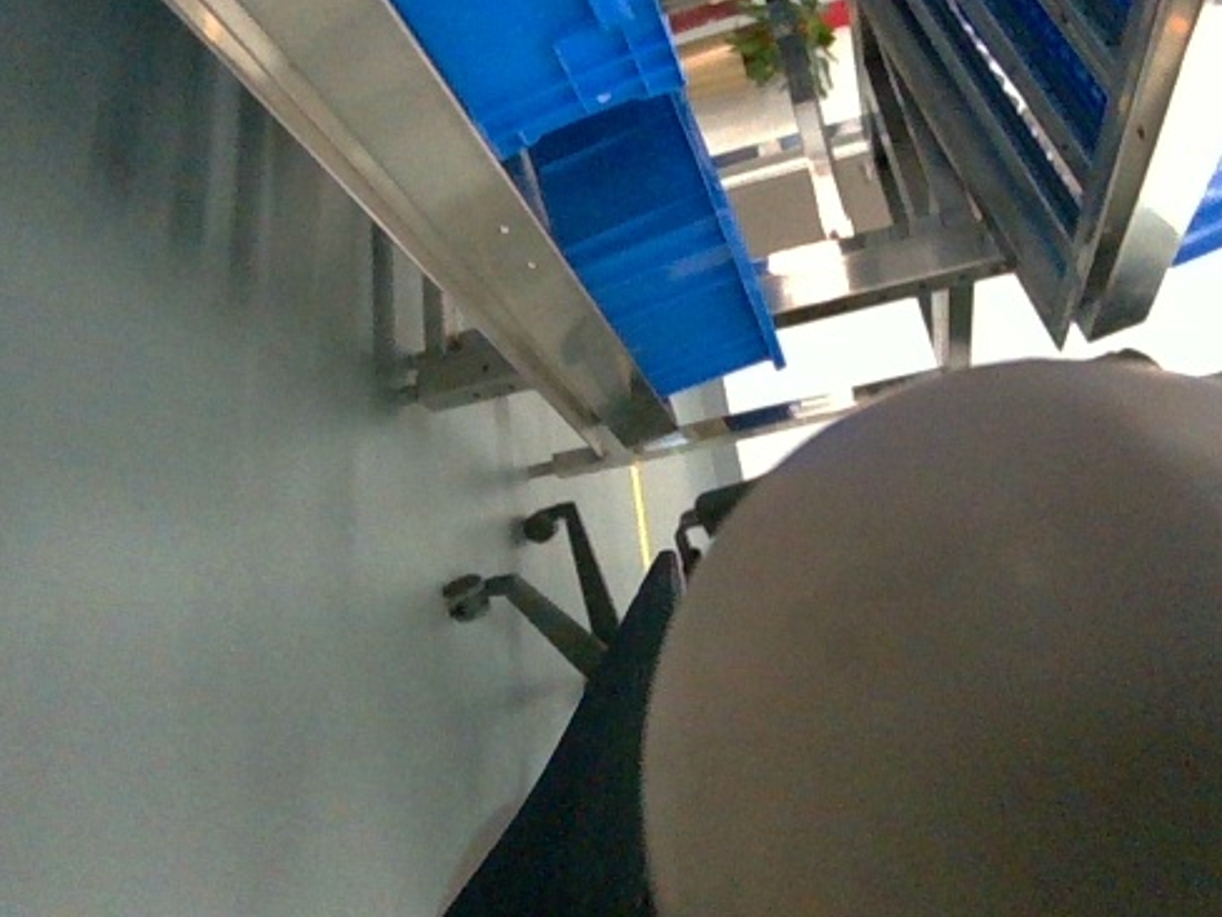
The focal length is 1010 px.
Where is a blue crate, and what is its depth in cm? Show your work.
Position in the image: (637, 204)
Opposite edges: (584, 281), (734, 222)
Size in pixels = sqrt((734 - 584)^2 + (281 - 222)^2) = 161 px
True size ≈ 15.1 cm
Distance = focal length * true size / size in pixels = 1010 * 15.1 / 161 = 94.7 cm
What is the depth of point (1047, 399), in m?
0.09
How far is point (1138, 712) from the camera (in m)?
0.07
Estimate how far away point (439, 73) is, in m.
0.70
